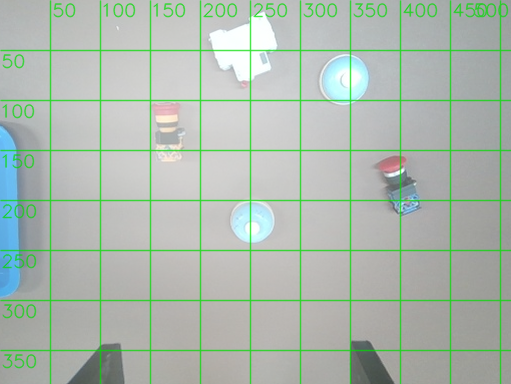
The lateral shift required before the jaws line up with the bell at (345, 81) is 0.12 metres right.
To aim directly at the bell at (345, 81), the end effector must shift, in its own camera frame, up.
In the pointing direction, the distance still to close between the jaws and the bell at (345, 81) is 0.34 metres.
